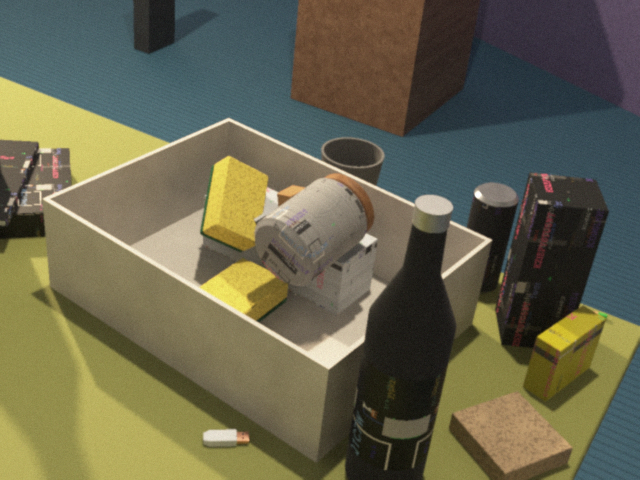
[request] What is the true 3D distance from the plug located at (225, 438) to the can located at (493, 225)?
[reply] About 0.41 meters apart.
[request] Which one is less deep in the scene, the sponge located at (233, 204) or the plug located at (225, 438)?
[reply] Closer: the plug
[request] Identify the one closer to the camera: the spot at pixel (557, 87) or the box located at (563, 352).
[reply] It looks like the box located at (563, 352) is nearer.
[request] Is the camera closer to the spot at pixel (174, 85) than to the can located at (493, 225)?
[reply] no
[request] Along the viewing direction, how far away is the spot at pixel (353, 123)?
[reply] Looks like 3.48 meters.
[request] If I'm looking through this camera, how far away is the spot at pixel (579, 16)?
[reply] Somewhere near 3.88 meters.
